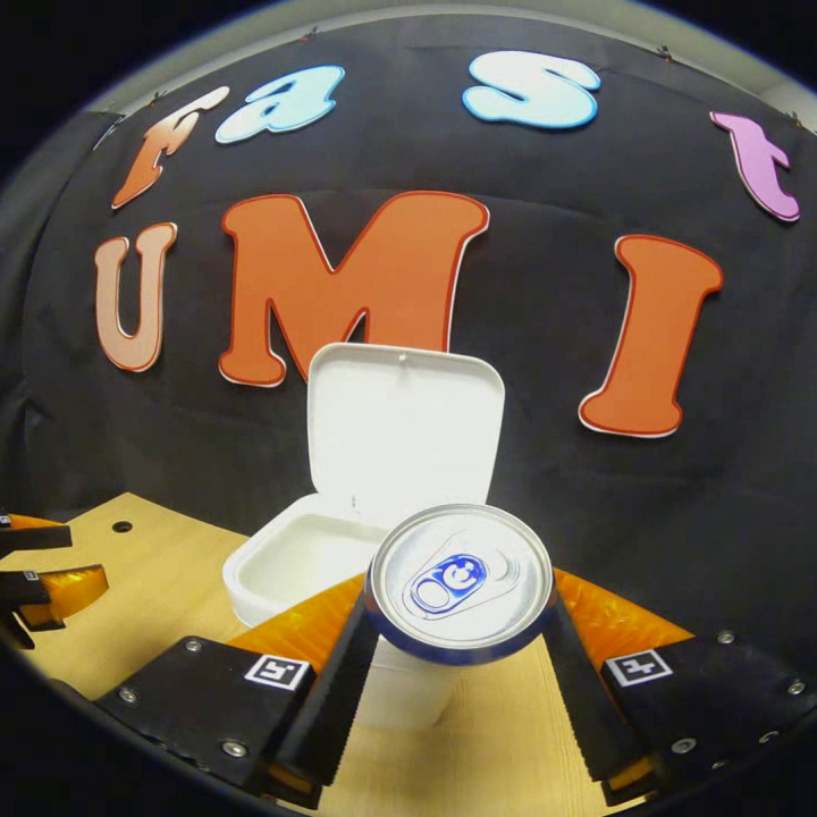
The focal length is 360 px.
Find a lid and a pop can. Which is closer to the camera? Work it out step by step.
Lid: at (402, 401), depth: about 32.8 cm
Pop can: at (457, 580), depth: about 10.7 cm
Depths: 10.7 < 32.8
Answer: pop can
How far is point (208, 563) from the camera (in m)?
0.493
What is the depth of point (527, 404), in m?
0.443
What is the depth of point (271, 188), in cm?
32.9
